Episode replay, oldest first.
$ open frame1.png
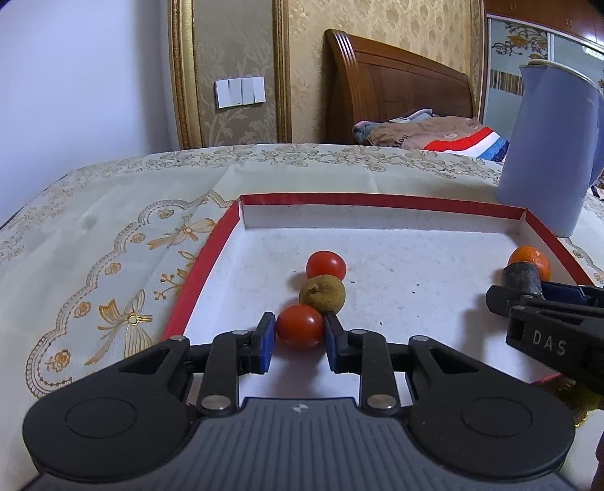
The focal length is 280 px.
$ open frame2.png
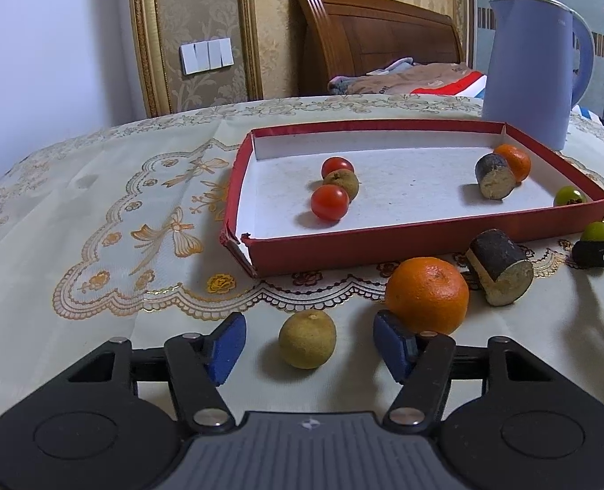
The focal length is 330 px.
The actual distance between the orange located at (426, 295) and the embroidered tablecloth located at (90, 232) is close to 0.276m.
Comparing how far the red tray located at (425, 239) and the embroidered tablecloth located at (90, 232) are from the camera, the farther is the embroidered tablecloth.
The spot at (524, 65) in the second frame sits 0.341m from the camera.
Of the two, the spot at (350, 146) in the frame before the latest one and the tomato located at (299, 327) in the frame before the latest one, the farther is the spot at (350, 146) in the frame before the latest one.
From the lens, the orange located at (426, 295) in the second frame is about 0.144m away.
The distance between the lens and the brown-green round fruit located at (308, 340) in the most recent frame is 0.141m.
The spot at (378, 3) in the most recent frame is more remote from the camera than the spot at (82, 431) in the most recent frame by 1.252m.
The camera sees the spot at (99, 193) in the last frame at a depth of 0.324m.
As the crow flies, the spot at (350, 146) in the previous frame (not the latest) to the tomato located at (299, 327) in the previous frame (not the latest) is 0.450m.
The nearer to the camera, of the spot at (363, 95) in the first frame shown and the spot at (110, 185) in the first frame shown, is the spot at (110, 185) in the first frame shown.
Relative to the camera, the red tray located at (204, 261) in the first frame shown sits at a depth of 0.186m.
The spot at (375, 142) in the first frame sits 0.960m from the camera.
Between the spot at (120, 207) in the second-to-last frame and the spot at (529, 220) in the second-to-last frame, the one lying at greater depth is the spot at (120, 207) in the second-to-last frame.
